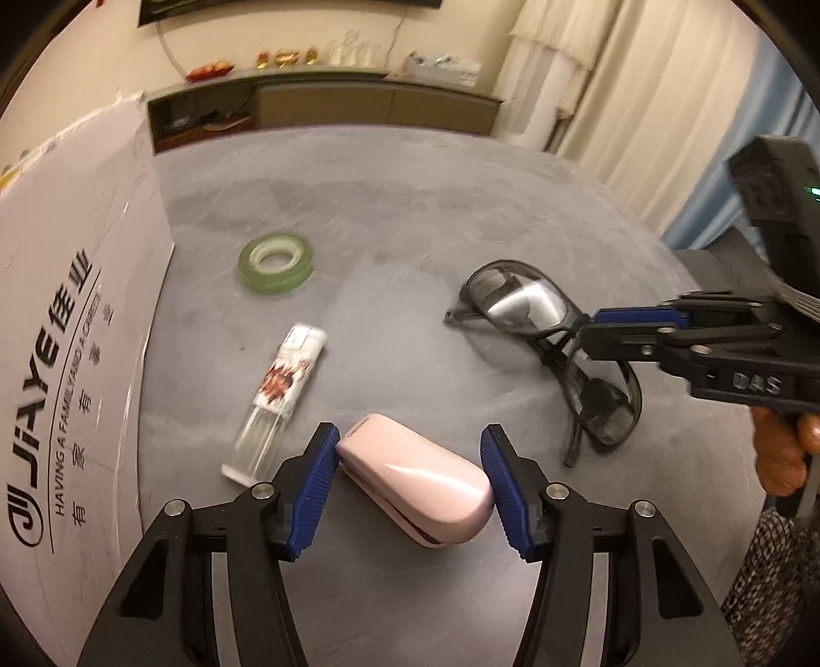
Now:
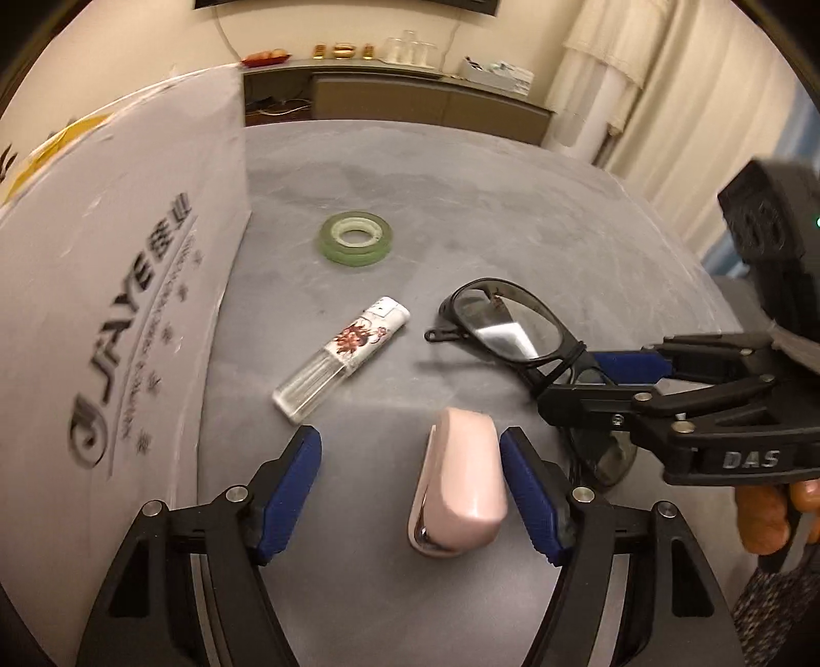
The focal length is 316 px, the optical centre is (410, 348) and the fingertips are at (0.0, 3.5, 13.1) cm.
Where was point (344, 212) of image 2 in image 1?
[264, 234]
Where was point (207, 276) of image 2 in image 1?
[125, 329]
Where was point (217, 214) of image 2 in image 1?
[128, 261]
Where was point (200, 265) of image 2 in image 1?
[111, 321]
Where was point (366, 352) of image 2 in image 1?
[296, 392]
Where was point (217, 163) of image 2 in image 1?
[122, 207]
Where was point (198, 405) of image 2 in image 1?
[131, 464]
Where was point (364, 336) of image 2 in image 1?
[288, 377]
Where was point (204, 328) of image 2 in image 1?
[127, 384]
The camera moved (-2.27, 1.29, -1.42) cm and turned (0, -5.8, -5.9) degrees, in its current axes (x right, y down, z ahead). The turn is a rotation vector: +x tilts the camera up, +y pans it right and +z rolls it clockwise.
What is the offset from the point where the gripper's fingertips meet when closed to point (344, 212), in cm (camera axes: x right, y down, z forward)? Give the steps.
In image 1: (264, 234)
Lens distortion: too large to triangulate
Depth by eye ≈ 20.7 cm
Right of the camera ≈ -4.7 cm
Down from the camera ≈ -9.7 cm
From the fingertips = (right, down, depth) − fingertips = (-4.7, -9.7, 20.7) − (0.0, 3.5, 13.1) = (-4.7, -13.2, 7.6) cm
Would the fingertips close on that exact spot? no
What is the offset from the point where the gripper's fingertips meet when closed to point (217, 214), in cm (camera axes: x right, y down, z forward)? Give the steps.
In image 1: (128, 261)
Lens distortion: too large to triangulate
Depth by eye ≈ 13.5 cm
Right of the camera ≈ -10.3 cm
Down from the camera ≈ -7.1 cm
From the fingertips = (right, down, depth) − fingertips = (-10.3, -7.1, 13.5) − (0.0, 3.5, 13.1) = (-10.3, -10.6, 0.4) cm
Would the fingertips close on that exact spot? no
